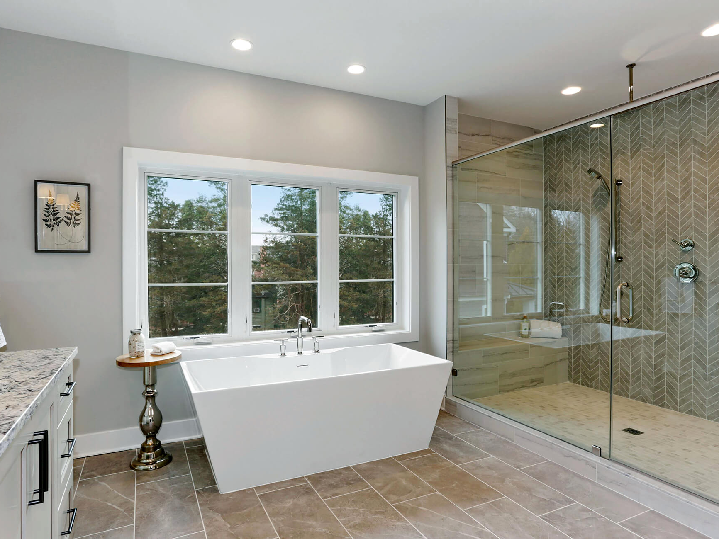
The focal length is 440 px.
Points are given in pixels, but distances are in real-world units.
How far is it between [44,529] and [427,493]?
1824 mm

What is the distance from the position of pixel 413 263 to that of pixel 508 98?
168cm

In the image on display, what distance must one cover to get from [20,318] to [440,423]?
3.08 m

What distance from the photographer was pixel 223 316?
335cm

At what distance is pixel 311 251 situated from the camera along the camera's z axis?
3699 millimetres

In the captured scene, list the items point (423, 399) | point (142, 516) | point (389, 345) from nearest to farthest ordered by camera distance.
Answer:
point (142, 516) < point (423, 399) < point (389, 345)

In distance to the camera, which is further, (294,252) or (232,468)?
(294,252)

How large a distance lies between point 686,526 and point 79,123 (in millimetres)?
4124

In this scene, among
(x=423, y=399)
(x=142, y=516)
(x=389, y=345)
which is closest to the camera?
(x=142, y=516)

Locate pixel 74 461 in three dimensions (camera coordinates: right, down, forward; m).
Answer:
(-1.87, 1.26, 2.79)

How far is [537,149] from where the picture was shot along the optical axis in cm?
320

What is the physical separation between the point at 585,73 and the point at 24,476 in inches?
159

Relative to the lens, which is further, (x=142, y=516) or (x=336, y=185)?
(x=336, y=185)

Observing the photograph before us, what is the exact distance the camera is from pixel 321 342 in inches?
140

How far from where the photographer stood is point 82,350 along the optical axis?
2820mm

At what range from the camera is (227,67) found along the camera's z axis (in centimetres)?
321

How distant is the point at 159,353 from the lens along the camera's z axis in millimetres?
2766

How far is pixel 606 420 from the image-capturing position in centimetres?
277

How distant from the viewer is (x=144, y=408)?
2.87m

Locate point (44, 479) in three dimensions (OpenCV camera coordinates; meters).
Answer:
(-0.96, 0.64, 1.29)

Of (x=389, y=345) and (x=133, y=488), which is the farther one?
(x=389, y=345)

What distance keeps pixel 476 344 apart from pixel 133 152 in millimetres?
3034

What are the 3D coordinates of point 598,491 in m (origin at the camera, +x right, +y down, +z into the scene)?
(1.33, 1.24, 2.49)
